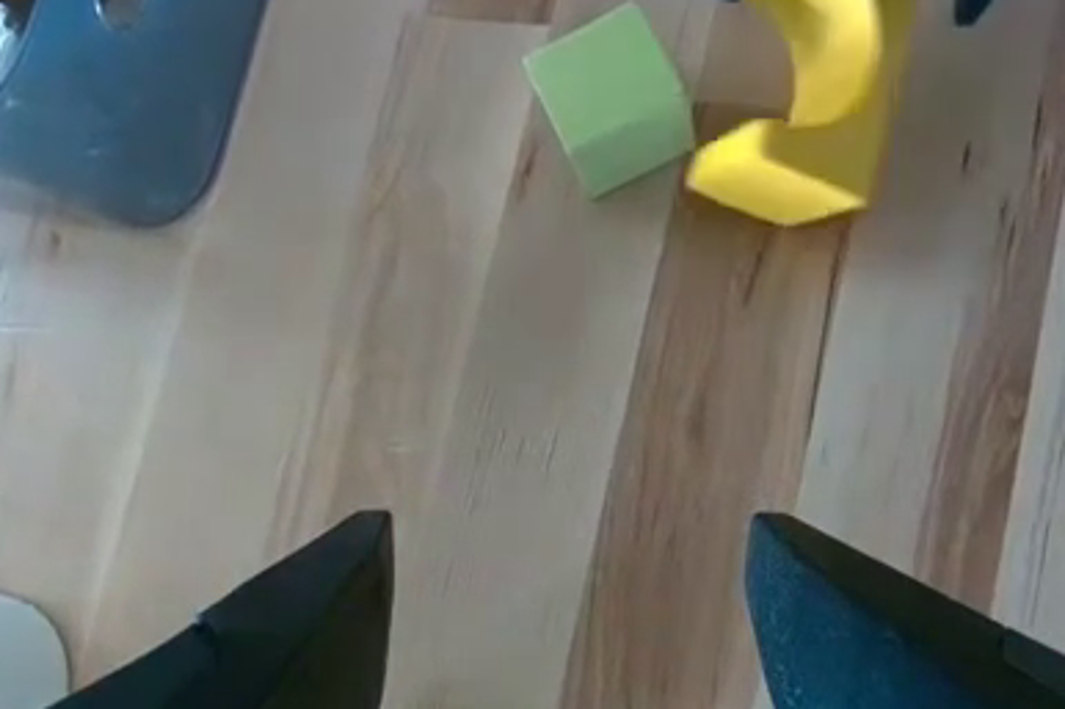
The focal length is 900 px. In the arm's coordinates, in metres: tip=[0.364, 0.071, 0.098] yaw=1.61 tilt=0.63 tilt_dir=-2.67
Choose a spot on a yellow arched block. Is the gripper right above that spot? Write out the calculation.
Yellow arched block: at (787, 169)
Going straight down, the gripper lands at: (682, 577)
Error right in the picture ≈ 0.029 m
Error up in the picture ≈ 0.085 m
Picture right, in the arm's axes = (cos(yaw), sin(yaw)) = (cos(1.61), sin(1.61)) = (-0.039, 0.999)
Picture up, in the arm's axes = (-sin(yaw), cos(yaw)) = (-0.999, -0.039)
Move = error right × picture right + error up × picture up = 0.029 × (-0.039, 0.999) + 0.085 × (-0.999, -0.039) = (-0.086, 0.026) m
New position = tip + move = (0.364, 0.071) + (-0.086, 0.026) = (0.278, 0.097) m
Distance to move = √((-0.086)² + 0.026²) = 0.090 m
Lined up (within 0.02 m)? 0.090 ≥ 0.02, so no
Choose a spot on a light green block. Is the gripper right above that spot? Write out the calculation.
Light green block: at (602, 75)
Going straight down, the gripper lands at: (682, 577)
Error right in the picture ≈ -0.010 m
Error up in the picture ≈ 0.115 m
Picture right, in the arm's axes = (cos(yaw), sin(yaw)) = (cos(1.61), sin(1.61)) = (-0.039, 0.999)
Picture up, in the arm's axes = (-sin(yaw), cos(yaw)) = (-0.999, -0.039)
Move = error right × picture right + error up × picture up = -0.010 × (-0.039, 0.999) + 0.115 × (-0.999, -0.039) = (-0.114, -0.014) m
New position = tip + move = (0.364, 0.071) + (-0.114, -0.014) = (0.250, 0.057) m
Distance to move = √((-0.114)² + (-0.014)²) = 0.115 m
Lined up (within 0.02 m)? 0.115 ≥ 0.02, so no
